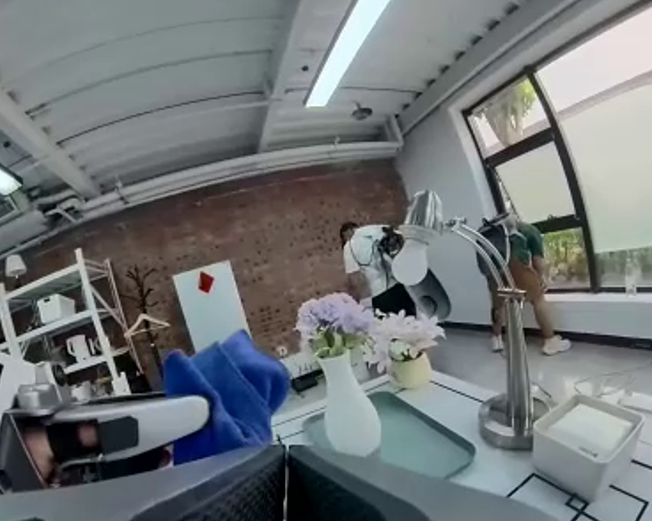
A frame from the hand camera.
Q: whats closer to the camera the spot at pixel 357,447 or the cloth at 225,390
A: the cloth at 225,390
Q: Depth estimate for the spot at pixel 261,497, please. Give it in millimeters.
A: 69 mm
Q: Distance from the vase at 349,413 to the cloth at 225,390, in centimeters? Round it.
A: 32 cm
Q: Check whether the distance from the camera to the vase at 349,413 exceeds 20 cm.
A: yes
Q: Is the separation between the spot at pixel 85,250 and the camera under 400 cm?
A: yes
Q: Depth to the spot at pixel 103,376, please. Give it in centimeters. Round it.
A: 181 cm
